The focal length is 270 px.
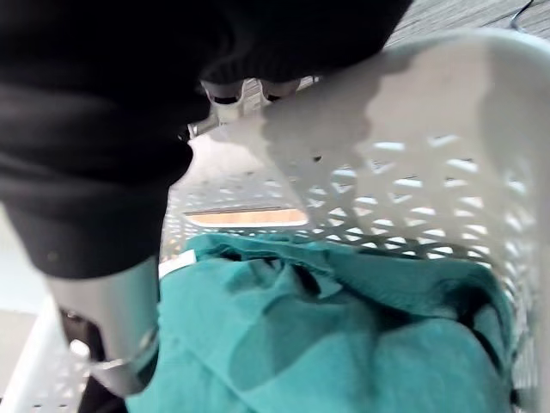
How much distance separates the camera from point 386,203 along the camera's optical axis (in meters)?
0.094

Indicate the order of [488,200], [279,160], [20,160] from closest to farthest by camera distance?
[20,160]
[488,200]
[279,160]

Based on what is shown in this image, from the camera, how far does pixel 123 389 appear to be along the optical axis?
8.3 centimetres

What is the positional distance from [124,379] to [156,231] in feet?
0.161

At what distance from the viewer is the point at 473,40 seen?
0.056 meters

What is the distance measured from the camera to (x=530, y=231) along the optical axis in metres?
0.067

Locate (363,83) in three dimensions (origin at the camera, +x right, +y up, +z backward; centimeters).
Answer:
(2.4, 3.6, -6.9)

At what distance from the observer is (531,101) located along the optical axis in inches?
2.18

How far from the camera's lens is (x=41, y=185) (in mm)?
49

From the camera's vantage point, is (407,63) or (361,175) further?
(361,175)

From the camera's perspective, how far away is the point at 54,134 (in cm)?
4.4

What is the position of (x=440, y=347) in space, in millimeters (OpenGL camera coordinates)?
(65, -48, -103)

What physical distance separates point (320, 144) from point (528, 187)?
52mm

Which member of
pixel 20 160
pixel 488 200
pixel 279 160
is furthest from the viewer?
pixel 279 160

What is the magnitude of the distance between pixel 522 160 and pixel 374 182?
0.118 feet

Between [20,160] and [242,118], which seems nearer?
[20,160]

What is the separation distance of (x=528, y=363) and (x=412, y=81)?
3.44 inches

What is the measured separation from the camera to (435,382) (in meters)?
0.095

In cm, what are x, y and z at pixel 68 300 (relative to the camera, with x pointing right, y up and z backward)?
(-4.8, -1.9, -6.4)

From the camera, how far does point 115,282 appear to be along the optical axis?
0.065 m

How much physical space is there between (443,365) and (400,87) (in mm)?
96

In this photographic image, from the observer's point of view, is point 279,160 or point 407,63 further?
point 279,160

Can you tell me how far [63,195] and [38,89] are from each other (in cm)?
1.8
